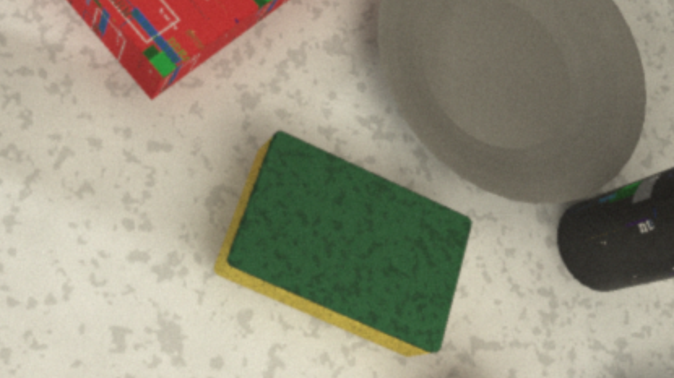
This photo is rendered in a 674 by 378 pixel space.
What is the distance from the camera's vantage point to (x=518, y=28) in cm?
51.9

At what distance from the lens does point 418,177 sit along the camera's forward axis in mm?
467

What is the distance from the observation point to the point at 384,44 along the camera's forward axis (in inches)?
17.93

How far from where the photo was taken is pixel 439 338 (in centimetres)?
41.0

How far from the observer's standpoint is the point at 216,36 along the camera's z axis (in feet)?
1.327

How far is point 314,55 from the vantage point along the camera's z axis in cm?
46.2

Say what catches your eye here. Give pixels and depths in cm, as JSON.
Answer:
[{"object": "plate", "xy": [512, 64], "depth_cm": 51.0}]

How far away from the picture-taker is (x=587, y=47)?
0.527 metres
